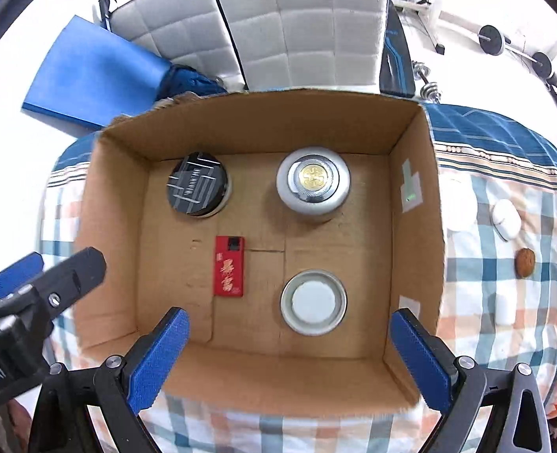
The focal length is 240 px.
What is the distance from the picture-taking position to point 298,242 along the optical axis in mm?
268

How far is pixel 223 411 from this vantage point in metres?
0.247

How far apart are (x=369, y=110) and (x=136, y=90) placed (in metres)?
0.713

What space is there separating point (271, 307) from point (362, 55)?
661mm

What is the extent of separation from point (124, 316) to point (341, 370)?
27.5 cm

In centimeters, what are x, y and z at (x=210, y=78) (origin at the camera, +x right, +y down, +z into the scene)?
(-23.7, -50.9, 69.7)

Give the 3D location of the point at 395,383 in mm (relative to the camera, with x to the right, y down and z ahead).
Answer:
(106, 142, 168)

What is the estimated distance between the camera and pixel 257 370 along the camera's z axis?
21.3 cm

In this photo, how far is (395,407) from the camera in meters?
0.130

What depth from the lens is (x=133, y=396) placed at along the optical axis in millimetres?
54

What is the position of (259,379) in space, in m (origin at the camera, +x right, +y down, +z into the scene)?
(-0.019, 0.142, 0.192)

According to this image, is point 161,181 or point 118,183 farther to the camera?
point 161,181

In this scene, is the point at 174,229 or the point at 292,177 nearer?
the point at 292,177

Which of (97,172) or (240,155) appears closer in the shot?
(97,172)

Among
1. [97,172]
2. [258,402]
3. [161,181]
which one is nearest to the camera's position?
[258,402]

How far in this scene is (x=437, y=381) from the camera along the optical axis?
0.185ft

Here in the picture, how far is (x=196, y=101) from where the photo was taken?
0.190 m

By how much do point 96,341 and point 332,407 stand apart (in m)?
0.260

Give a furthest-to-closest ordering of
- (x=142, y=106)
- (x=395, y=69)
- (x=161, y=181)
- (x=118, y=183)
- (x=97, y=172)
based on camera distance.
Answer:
(x=395, y=69) > (x=142, y=106) > (x=161, y=181) > (x=118, y=183) > (x=97, y=172)

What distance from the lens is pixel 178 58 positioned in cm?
62.4

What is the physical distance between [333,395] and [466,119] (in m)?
0.380

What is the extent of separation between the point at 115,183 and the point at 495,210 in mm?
495

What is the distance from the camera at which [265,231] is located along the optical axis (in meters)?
0.276
